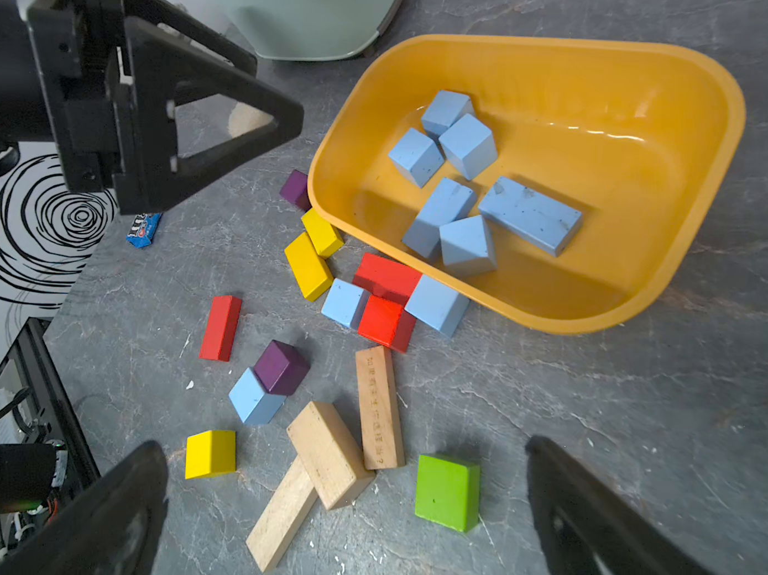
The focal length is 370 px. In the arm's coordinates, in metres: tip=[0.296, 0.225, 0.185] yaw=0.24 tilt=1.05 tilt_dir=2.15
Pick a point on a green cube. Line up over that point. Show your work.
Green cube: pixel (450, 480)
Where the gripper would land: (486, 459)
Error right in the image ≈ -0.016 m
Error up in the image ≈ -0.010 m
Image right, in the arm's axes = (cos(yaw), sin(yaw)) = (cos(0.24), sin(0.24)) = (0.971, 0.238)
Image up, in the arm's axes = (-sin(yaw), cos(yaw)) = (-0.238, 0.971)
Move = error right × image right + error up × image up = -0.016 × (0.971, 0.238) + (-0.010) × (-0.238, 0.971) = (-0.013, -0.014) m
Target = tip + move = (0.296, 0.225) + (-0.013, -0.014) = (0.283, 0.211) m
Distance to move = √((-0.013)² + (-0.014)²) = 0.019 m
Lined up before moving (within 0.02 m)? 0.019 < 0.02, so yes
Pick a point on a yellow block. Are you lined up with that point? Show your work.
Yellow block: pixel (210, 448)
Where the gripper would land: (486, 459)
Error right in the image ≈ -0.213 m
Error up in the image ≈ 0.006 m
Image right, in the arm's axes = (cos(yaw), sin(yaw)) = (cos(0.24), sin(0.24)) = (0.971, 0.238)
Image up, in the arm's axes = (-sin(yaw), cos(yaw)) = (-0.238, 0.971)
Move = error right × image right + error up × image up = -0.213 × (0.971, 0.238) + 0.006 × (-0.238, 0.971) = (-0.208, -0.045) m
Target = tip + move = (0.296, 0.225) + (-0.208, -0.045) = (0.088, 0.180) m
Distance to move = √((-0.208)² + (-0.045)²) = 0.213 m
Lined up (within 0.02 m)? 0.213 ≥ 0.02, so no
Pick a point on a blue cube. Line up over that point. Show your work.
Blue cube: pixel (520, 209)
Where the gripper would land: (486, 459)
Error right in the image ≈ 0.050 m
Error up in the image ≈ 0.143 m
Image right, in the arm's axes = (cos(yaw), sin(yaw)) = (cos(0.24), sin(0.24)) = (0.971, 0.238)
Image up, in the arm's axes = (-sin(yaw), cos(yaw)) = (-0.238, 0.971)
Move = error right × image right + error up × image up = 0.050 × (0.971, 0.238) + 0.143 × (-0.238, 0.971) = (0.015, 0.151) m
Target = tip + move = (0.296, 0.225) + (0.015, 0.151) = (0.311, 0.376) m
Distance to move = √(0.015² + 0.151²) = 0.152 m
Lined up before moving (within 0.02 m)? 0.152 ≥ 0.02, so no
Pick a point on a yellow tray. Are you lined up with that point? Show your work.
Yellow tray: pixel (616, 121)
Where the gripper would land: (486, 459)
Error right in the image ≈ 0.121 m
Error up in the image ≈ 0.190 m
Image right, in the arm's axes = (cos(yaw), sin(yaw)) = (cos(0.24), sin(0.24)) = (0.971, 0.238)
Image up, in the arm's axes = (-sin(yaw), cos(yaw)) = (-0.238, 0.971)
Move = error right × image right + error up × image up = 0.121 × (0.971, 0.238) + 0.190 × (-0.238, 0.971) = (0.072, 0.213) m
Target = tip + move = (0.296, 0.225) + (0.072, 0.213) = (0.368, 0.438) m
Distance to move = √(0.072² + 0.213²) = 0.225 m
Lined up (within 0.02 m)? 0.225 ≥ 0.02, so no
